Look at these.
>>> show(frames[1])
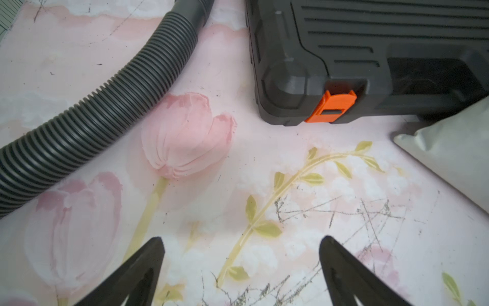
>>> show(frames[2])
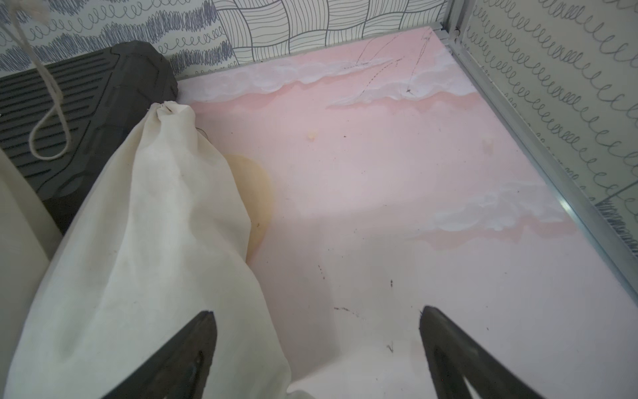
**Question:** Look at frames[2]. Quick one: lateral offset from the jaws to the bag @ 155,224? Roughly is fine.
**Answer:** 9 cm to the left

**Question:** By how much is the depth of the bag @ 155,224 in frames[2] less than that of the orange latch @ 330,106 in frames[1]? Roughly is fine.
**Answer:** 5 cm

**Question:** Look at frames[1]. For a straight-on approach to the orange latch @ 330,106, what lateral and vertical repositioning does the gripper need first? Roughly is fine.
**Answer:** 9 cm to the right / 4 cm up

